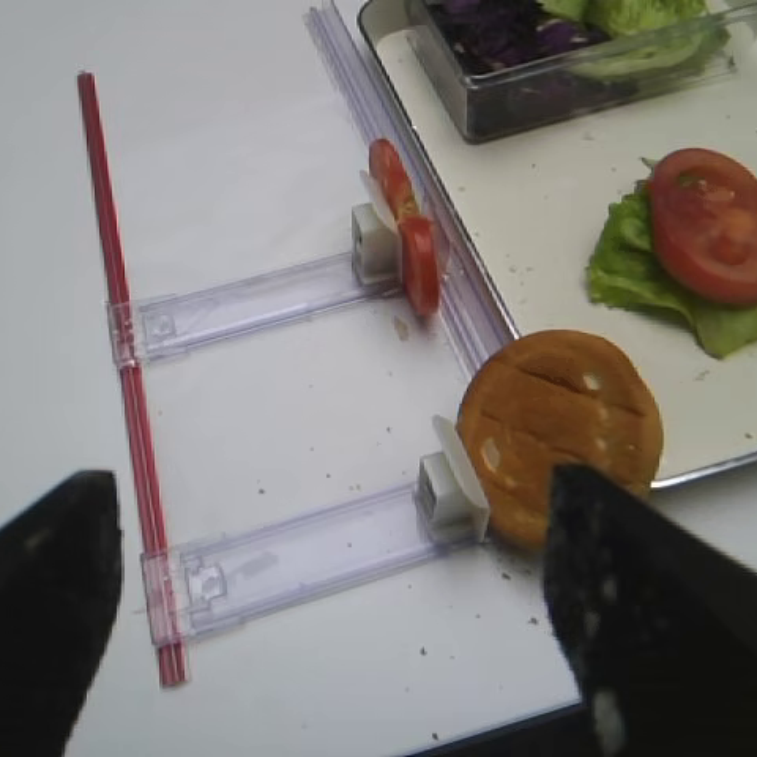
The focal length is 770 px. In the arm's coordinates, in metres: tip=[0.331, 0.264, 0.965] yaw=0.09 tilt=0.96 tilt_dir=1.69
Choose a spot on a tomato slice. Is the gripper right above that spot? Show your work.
Tomato slice: at (716, 240)
Going straight down, the gripper lands at: (355, 716)
Gap right in the image ≈ 0.175 m
Gap up in the image ≈ 0.192 m
Image right, in the arm's axes = (cos(yaw), sin(yaw)) = (cos(0.09), sin(0.09)) = (0.996, 0.090)
Image up, in the arm's axes = (-sin(yaw), cos(yaw)) = (-0.090, 0.996)
Move = gap right × image right + gap up × image up = 0.175 × (0.996, 0.090) + 0.192 × (-0.090, 0.996) = (0.157, 0.207) m
New position = tip + move = (0.331, 0.264) + (0.157, 0.207) = (0.488, 0.471) m
Distance to move = √(0.157² + 0.207²) = 0.260 m
Lined up (within 0.02 m)? 0.260 ≥ 0.02, so no
